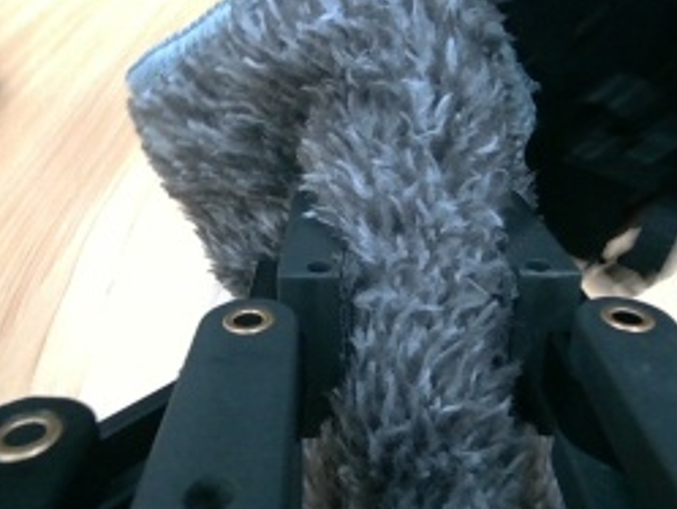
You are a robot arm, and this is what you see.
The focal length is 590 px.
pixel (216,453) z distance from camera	5.7 centimeters
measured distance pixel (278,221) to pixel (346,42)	4.1 centimeters
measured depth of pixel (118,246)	21.9 centimeters
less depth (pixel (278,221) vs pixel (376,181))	pixel (376,181)
